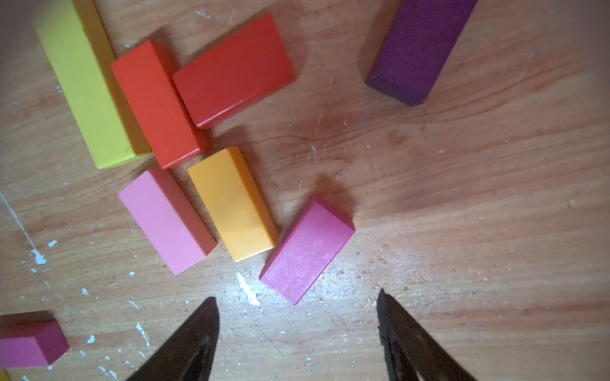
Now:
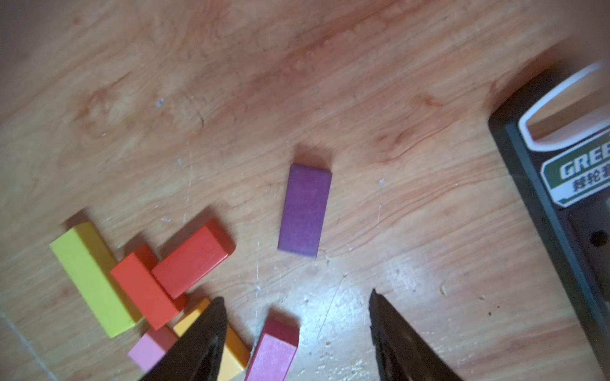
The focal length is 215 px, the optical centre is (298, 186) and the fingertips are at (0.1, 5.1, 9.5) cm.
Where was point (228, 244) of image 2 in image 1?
[288, 70]
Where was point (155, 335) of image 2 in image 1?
[160, 176]
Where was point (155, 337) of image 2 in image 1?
[159, 179]
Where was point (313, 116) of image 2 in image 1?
out of view
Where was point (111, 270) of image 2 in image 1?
[112, 67]
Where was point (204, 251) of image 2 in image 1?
[249, 69]
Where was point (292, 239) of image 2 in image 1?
[392, 76]
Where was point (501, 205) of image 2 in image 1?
out of view
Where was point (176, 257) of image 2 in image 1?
[207, 65]
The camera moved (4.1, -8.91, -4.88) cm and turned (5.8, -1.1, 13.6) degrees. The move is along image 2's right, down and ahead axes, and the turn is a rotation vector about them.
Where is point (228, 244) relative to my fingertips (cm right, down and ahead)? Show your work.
Same point in image 1: (288, 70)
Lens distortion: small
Without the rotation = (288, 70) rotated by (-5.8, 1.1, -13.6) degrees = (269, 101)
Shift in y = 101 - 244 = -143 px
Pixels from centre = 101 - 186 = -85 px
Depth = (focal length * move down - pixels from centre * move ahead) / shift = (215 * (-8.91) - (-85) * (-4.88)) / (-143) = (-1915.65 - 414.8) / (-143) = -2330.45 / (-143) = 16.3 cm
Right of the camera ~ -5.3 cm
Down from the camera ~ 4.1 cm
Offset = (right, down, depth) - fingertips = (-5.3, 4.1, 16.3) - (0.1, 5.1, 9.5) = (-5.4, -1.0, 6.8) cm
Between the fingers? no
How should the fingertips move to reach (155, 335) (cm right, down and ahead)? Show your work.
Same point in image 1: (160, 176)
Lens distortion: small, but non-square pixels can throw off triangulation
Depth ~ 18.1 cm
Right of the camera ~ -12.1 cm
Down from the camera ~ 11.7 cm
Offset = (right, down, depth) - fingertips = (-12.1, 11.7, 18.1) - (0.1, 5.1, 9.5) = (-12.2, 6.6, 8.6) cm
Between the fingers? no
